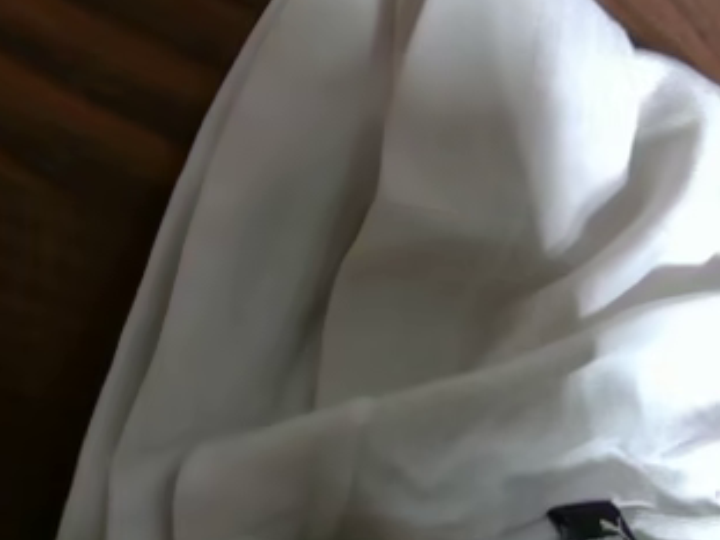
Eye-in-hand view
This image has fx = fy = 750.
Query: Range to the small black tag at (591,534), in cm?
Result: Close to 12.9 cm.
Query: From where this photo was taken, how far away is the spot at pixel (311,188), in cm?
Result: 10.7 cm, roughly.
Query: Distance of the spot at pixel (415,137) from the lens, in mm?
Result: 113 mm or so.
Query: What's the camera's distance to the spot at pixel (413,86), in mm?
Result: The depth is 112 mm.
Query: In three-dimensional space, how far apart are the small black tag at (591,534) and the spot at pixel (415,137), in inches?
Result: That's roughly 3.0 in.
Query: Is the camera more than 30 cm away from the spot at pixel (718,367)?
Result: no
